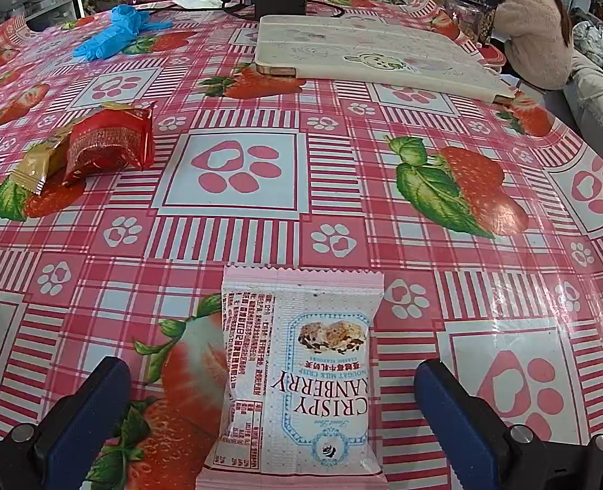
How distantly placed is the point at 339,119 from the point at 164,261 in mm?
145

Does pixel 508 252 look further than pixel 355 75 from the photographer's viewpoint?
No

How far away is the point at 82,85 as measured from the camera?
251 millimetres

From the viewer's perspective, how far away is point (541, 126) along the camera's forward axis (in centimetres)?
23.7

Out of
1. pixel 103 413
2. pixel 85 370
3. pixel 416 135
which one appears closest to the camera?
pixel 103 413

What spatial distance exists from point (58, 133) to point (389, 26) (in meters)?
0.385

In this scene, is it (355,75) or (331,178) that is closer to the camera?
(331,178)

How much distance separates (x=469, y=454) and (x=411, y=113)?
225mm

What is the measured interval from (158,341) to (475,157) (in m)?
0.213

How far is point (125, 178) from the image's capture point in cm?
16.5

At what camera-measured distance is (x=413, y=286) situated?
0.449 ft

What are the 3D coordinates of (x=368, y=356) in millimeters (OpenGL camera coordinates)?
(21, -33, -98)

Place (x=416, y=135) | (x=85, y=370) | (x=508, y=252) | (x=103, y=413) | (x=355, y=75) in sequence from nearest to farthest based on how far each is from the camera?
(x=103, y=413) → (x=85, y=370) → (x=508, y=252) → (x=416, y=135) → (x=355, y=75)

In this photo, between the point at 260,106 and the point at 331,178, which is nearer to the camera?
the point at 331,178

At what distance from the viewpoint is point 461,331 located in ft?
0.410

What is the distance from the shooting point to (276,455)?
81 mm

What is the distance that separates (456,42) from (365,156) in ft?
1.154

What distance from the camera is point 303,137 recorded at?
194 mm

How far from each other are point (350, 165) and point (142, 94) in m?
0.177

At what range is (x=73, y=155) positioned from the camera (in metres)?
0.150

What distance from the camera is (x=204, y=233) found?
146 millimetres

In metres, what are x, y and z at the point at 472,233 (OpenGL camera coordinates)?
(0.087, 0.007, -0.158)

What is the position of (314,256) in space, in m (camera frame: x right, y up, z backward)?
(0.005, -0.005, -0.143)
